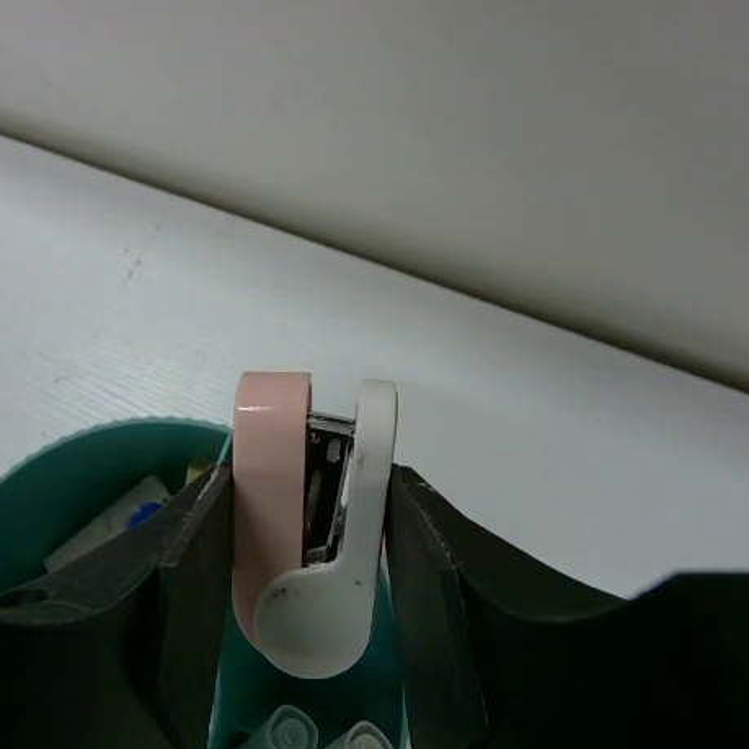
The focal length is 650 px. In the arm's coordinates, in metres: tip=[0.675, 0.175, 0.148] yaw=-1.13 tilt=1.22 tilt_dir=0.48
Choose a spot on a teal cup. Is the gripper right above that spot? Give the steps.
Teal cup: pixel (61, 487)
Going straight down, the gripper lands at: (307, 478)
Offset right in the image ≈ -0.091 m
Offset up in the image ≈ 0.012 m
Image right, in the arm's axes = (cos(yaw), sin(yaw)) = (cos(-1.13), sin(-1.13)) = (0.427, -0.904)
Image up, in the arm's axes = (-sin(yaw), cos(yaw)) = (0.904, 0.427)
Move = offset right * image right + offset up * image up = -0.091 * (0.427, -0.904) + 0.012 * (0.904, 0.427) = (-0.028, 0.087) m
Target = tip + move = (0.675, 0.175) + (-0.028, 0.087) = (0.647, 0.262) m
Distance to move = sqrt((-0.028)^2 + 0.087^2) = 0.091 m
Lined up (within 0.02 m)? 0.091 >= 0.02, so no
